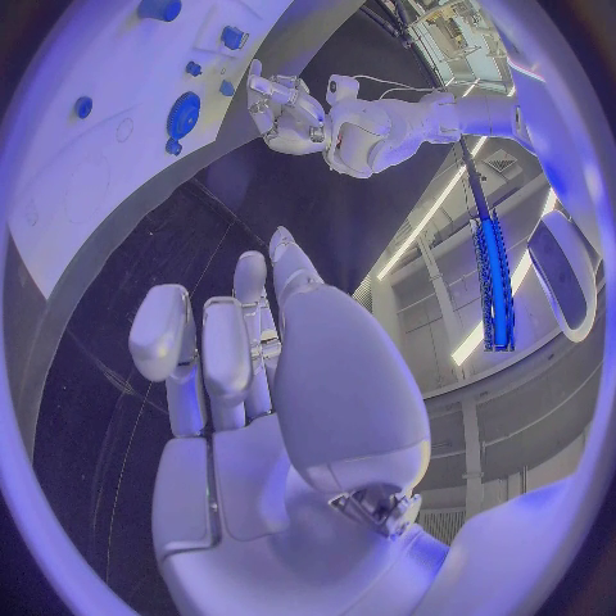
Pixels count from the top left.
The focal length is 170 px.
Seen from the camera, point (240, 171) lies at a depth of 32.0 in.
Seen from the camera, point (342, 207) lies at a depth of 43.0 in.
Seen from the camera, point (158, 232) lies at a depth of 21.5 in.
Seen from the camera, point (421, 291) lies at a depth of 98.2 in.
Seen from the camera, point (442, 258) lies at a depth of 92.6 in.
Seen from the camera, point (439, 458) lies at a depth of 57.3 in.
